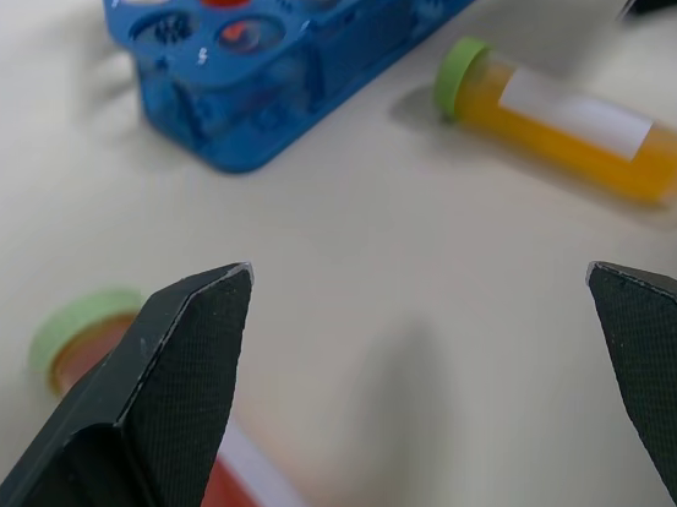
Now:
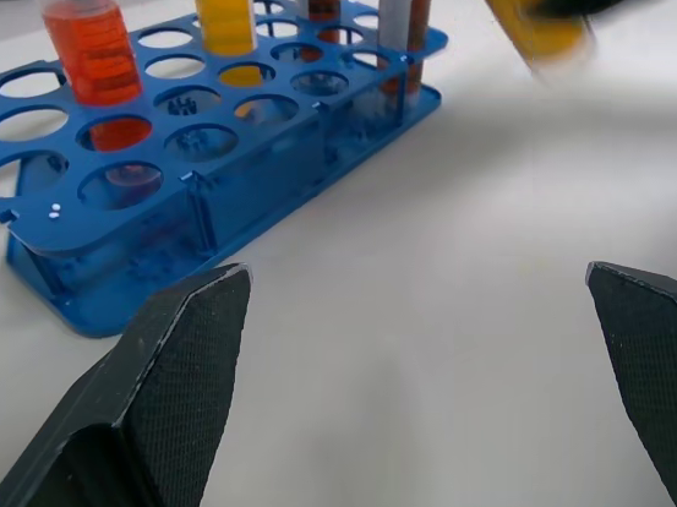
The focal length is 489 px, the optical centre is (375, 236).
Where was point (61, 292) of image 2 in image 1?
[200, 138]
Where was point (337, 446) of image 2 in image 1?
[455, 245]
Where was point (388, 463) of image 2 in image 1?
[499, 256]
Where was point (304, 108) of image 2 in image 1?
out of view
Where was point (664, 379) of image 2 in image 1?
on the gripper
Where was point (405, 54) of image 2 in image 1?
out of view
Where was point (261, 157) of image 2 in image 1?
[362, 11]
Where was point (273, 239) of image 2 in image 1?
[370, 94]
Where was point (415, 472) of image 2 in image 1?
[522, 262]
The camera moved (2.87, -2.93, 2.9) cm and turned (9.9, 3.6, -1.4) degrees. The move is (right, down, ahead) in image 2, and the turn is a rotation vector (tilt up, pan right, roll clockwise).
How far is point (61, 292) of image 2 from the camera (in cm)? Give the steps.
Same point in image 1: (200, 138)
Lens distortion: small
With the camera's turn undone = (200, 138) rotated by (-9.9, -3.6, 1.4) degrees = (170, 218)
Shift in x = 170 - 61 = 109 px
Pixels from centre = 170 - 375 = -205 px
Depth = (focal length × move right - pixels from centre × move ahead) / shift = (489 × 2.87 - (-205) × 2.9) / 109 = (1403.43 - (-594.5)) / 109 = 1997.93 / 109 = 18.3 cm
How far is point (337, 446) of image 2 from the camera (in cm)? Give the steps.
Same point in image 1: (455, 245)
Lens distortion: small
With the camera's turn undone = (455, 245) rotated by (-9.9, -3.6, 1.4) degrees = (424, 332)
Shift in y = 332 - 446 = -114 px
Pixels from centre = 332 - 236 = 96 px
Depth = (focal length × move down - pixels from centre × move ahead) / shift = (489 × (-2.93) - 96 × 2.9) / (-114) = (-1432.77 - 278.4) / (-114) = -1711.17 / (-114) = 15.0 cm
